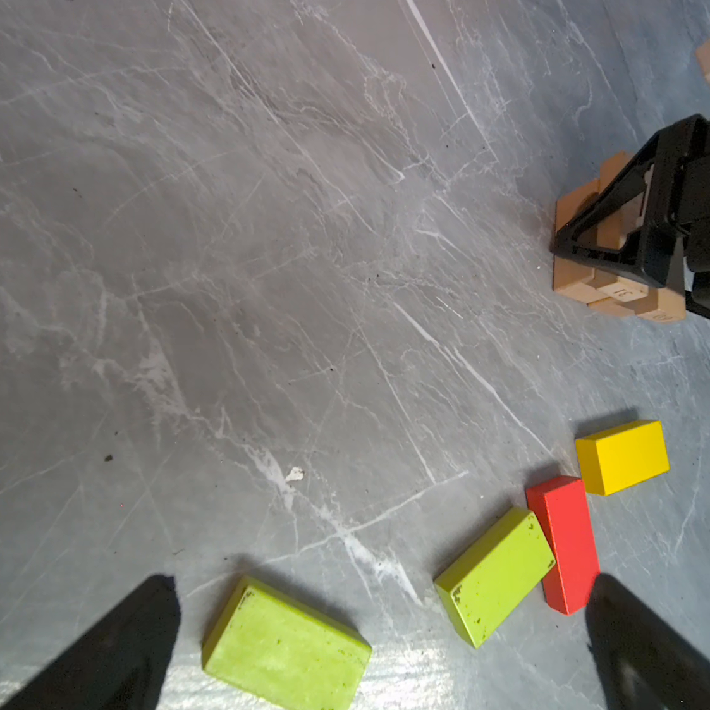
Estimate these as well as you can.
<question>width of the yellow brick at pixel (623, 454)?
a) 0.070 metres b) 0.016 metres c) 0.033 metres d) 0.147 metres</question>
<answer>c</answer>
<question>Work out how far the yellow brick at pixel (623, 454) is from the camera's viewpoint.
a) 0.051 metres b) 0.251 metres c) 0.087 metres d) 0.148 metres</question>
<answer>b</answer>
<question>Okay, and how long is the lime green block at pixel (281, 652)?
a) 0.062 metres b) 0.038 metres</question>
<answer>a</answer>
<question>Could you work out the distance between the lime green block at pixel (281, 652) and the yellow brick at pixel (623, 454)?
a) 0.105 metres b) 0.207 metres</question>
<answer>b</answer>
